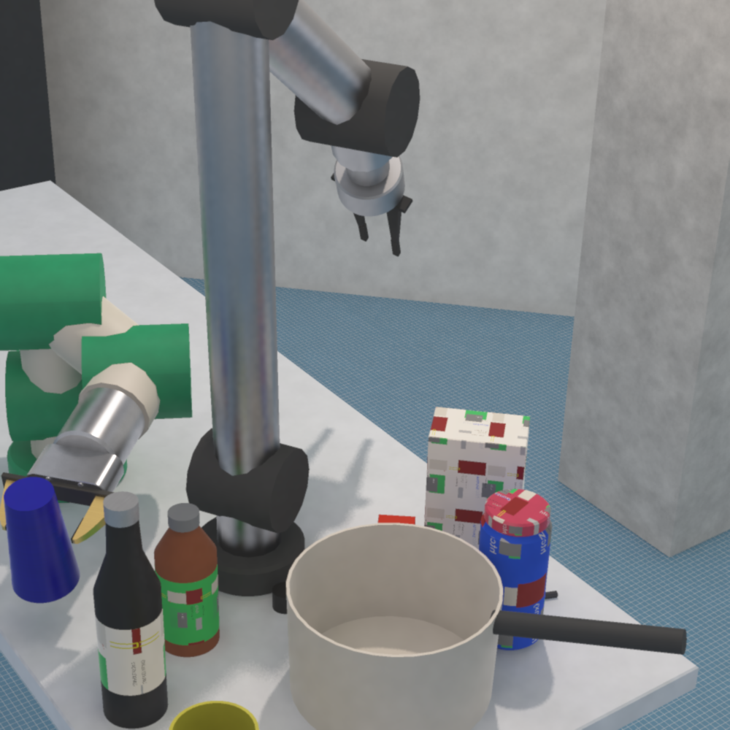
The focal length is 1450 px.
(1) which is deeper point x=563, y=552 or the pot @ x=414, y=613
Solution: Point x=563, y=552.
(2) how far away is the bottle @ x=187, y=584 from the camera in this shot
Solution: Approx. 1.37 m.
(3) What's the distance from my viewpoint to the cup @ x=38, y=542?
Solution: Approx. 1.34 m.
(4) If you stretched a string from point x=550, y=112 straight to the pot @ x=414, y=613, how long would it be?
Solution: Approx. 2.20 m.
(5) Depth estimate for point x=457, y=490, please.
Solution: Approx. 1.49 m.
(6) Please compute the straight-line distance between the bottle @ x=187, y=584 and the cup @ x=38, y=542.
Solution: Approx. 0.15 m.
